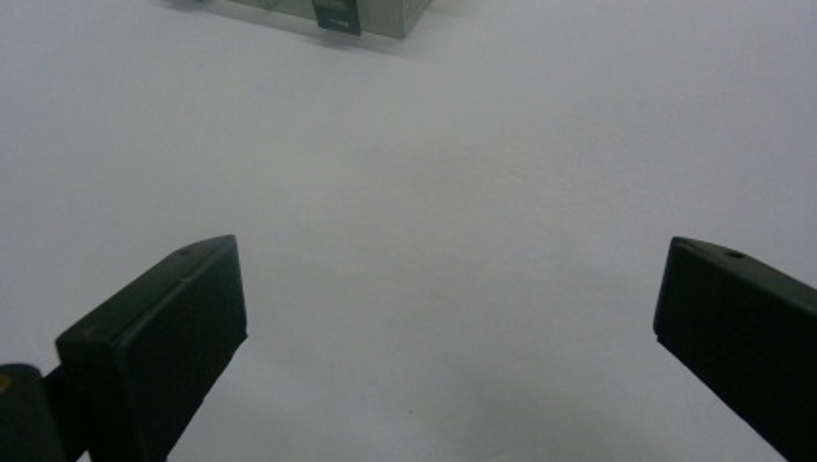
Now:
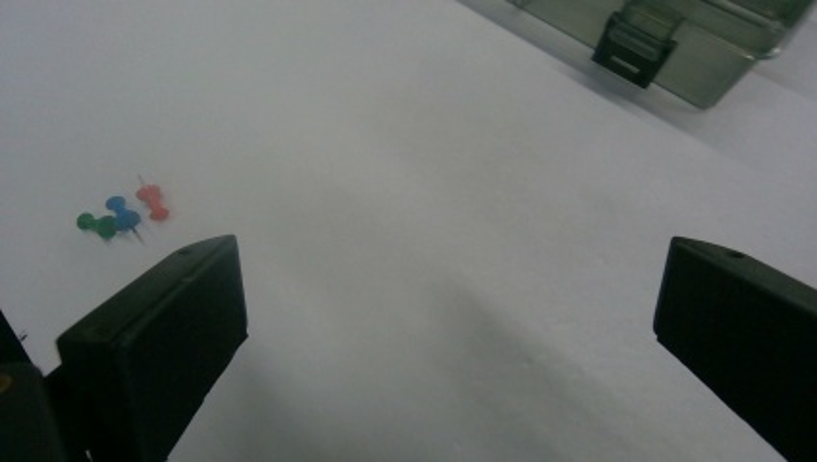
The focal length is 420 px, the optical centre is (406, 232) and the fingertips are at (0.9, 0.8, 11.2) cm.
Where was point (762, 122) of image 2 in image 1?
[442, 38]
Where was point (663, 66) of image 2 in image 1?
[359, 15]
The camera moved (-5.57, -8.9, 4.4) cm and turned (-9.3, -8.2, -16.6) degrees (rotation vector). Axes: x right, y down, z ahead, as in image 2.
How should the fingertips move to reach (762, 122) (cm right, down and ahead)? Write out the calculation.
Match in image 1: (442, 38)
Lens distortion: small
Corrected for the turn = (442, 38) rotated by (9.3, 8.2, 16.6) degrees = (582, -29)
Disparity in x = 582 - 762 = -180 px
Pixels from centre = 582 - 406 = 176 px
Depth = (focal length * move right - pixels from centre * move ahead) / disparity = (420 * (-5.57) - 176 * 4.4) / (-180) = (-2339.4 - 774.4) / (-180) = -3113.8 / (-180) = 17.3 cm
Right of the camera: about 14.8 cm
Down from the camera: about -4.6 cm
Offset = (right, down, depth) - fingertips = (14.8, -4.6, 17.3) - (0.9, 0.8, 11.2) = (13.9, -5.4, 6.1) cm
Would the fingertips close on that exact spot? no
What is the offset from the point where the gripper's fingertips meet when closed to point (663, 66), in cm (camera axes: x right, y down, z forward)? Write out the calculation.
Match in image 1: (359, 15)
Lens distortion: small
Corrected for the turn = (359, 15) rotated by (9.3, 8.2, 16.6) degrees = (499, -77)
Disparity in x = 499 - 663 = -164 px
Pixels from centre = 499 - 406 = 93 px
Depth = (focal length * move right - pixels from centre * move ahead) / disparity = (420 * (-5.57) - 93 * 4.4) / (-164) = (-2339.4 - 409.2) / (-164) = -2748.6 / (-164) = 16.8 cm
Right of the camera = (x - centre x) * depth / focal length = (663 - 406) * 16.8 / 420 = 10.3 cm
Down from the camera = (y - centre y) * depth / focal length = (66 - 232) * 16.8 / 420 = -6.6 cm
Offset = (right, down, depth) - fingertips = (10.3, -6.6, 16.8) - (0.9, 0.8, 11.2) = (9.4, -7.4, 5.6) cm
Would the fingertips close on that exact spot? no
